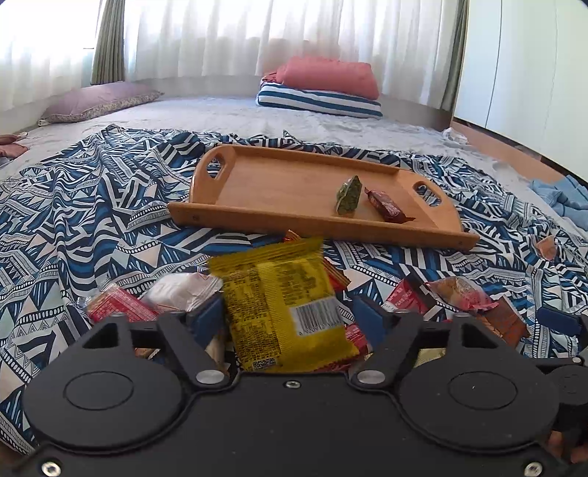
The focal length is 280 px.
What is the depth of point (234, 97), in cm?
146.7
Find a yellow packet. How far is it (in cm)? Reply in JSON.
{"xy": [286, 325], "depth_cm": 14.7}
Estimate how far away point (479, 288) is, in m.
0.210
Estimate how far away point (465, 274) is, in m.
0.271
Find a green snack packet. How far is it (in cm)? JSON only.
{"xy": [348, 196], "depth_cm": 33.1}
